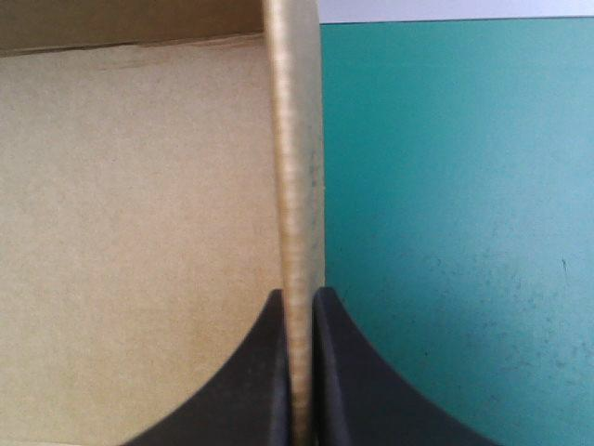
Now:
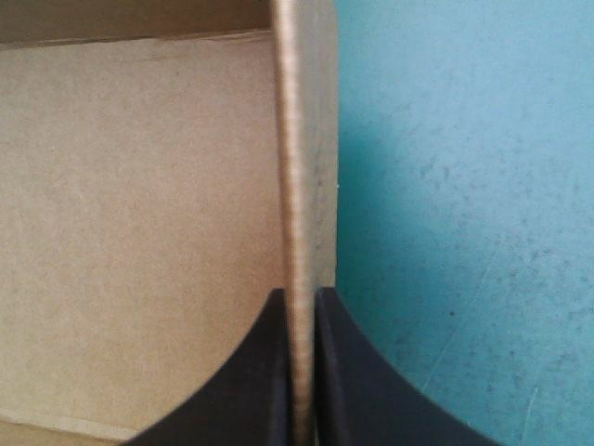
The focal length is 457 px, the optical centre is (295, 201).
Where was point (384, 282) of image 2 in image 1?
[383, 328]
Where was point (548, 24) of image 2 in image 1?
[510, 185]
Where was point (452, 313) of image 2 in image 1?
[421, 355]
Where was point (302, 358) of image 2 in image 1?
moved
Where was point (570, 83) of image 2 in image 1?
[517, 222]
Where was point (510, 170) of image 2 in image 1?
[472, 270]
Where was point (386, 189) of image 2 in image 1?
[395, 269]
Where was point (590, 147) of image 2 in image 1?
[524, 263]
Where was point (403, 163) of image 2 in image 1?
[408, 254]
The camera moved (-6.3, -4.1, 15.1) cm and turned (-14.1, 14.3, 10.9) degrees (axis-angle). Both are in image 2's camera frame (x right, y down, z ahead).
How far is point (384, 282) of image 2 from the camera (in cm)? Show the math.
Match in image 1: (383, 328)
Lens distortion: small
Corrected for the turn = (383, 328) rotated by (14.1, -14.3, -10.9) degrees = (278, 204)
Disparity in x = 278 - 384 = -106 px
Pixels from centre = 278 - 295 = -17 px
Depth = (focal length * move right - pixels from centre * move ahead) / disparity = (457 * (-6.3) - (-17) * 15.1) / (-106) = (-2879.1 - (-256.7)) / (-106) = -2622.4 / (-106) = 24.7 cm
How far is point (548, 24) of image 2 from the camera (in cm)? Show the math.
Match in image 1: (510, 185)
Lens distortion: small
Corrected for the turn = (510, 185) rotated by (14.1, -14.3, -10.9) degrees = (373, 46)
Disparity in x = 373 - 548 = -175 px
Pixels from centre = 373 - 295 = 78 px
Depth = (focal length * move right - pixels from centre * move ahead) / disparity = (457 * (-6.3) - 78 * 15.1) / (-175) = (-2879.1 - 1177.8) / (-175) = -4056.9 / (-175) = 23.2 cm
